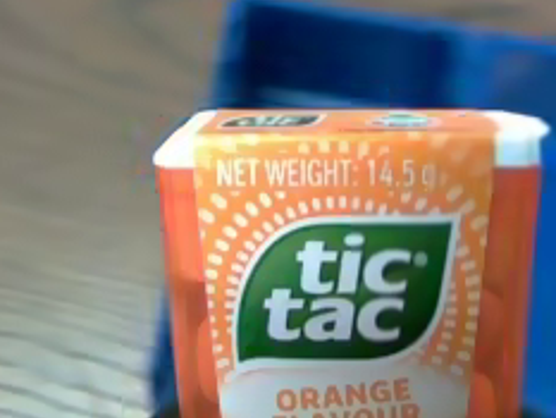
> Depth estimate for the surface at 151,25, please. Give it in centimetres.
40.2
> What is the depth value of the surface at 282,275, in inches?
2.9
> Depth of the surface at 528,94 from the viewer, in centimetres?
33.4
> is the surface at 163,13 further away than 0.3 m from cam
yes
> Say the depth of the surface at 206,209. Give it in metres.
0.073
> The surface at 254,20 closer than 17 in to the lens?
yes
